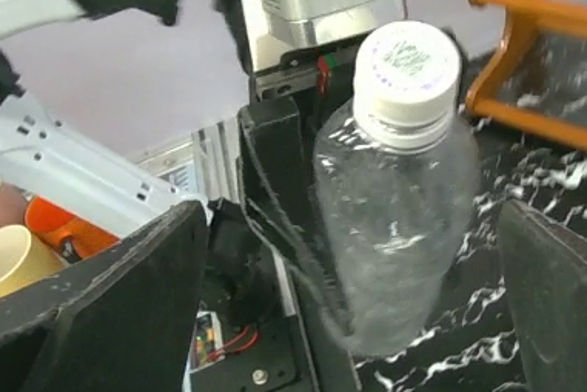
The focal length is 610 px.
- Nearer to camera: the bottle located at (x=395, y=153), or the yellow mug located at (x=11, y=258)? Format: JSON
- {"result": "bottle"}
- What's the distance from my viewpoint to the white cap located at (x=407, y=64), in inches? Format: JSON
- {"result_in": 6.7}
